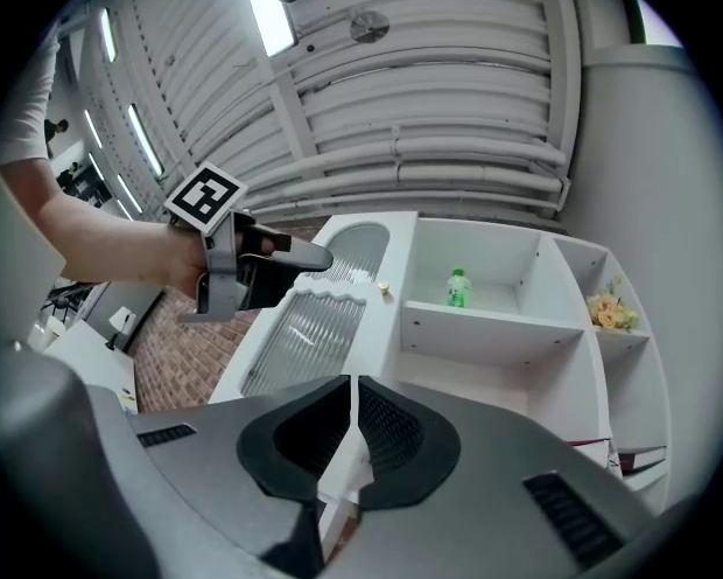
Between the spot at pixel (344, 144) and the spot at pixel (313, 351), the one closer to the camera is the spot at pixel (313, 351).
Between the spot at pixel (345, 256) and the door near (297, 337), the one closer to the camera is the door near (297, 337).
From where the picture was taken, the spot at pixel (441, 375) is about 16.9 in away.
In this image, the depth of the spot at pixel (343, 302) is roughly 13.8 in.
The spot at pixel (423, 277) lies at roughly 25.3 in from the camera.
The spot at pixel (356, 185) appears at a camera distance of 42.2 in.
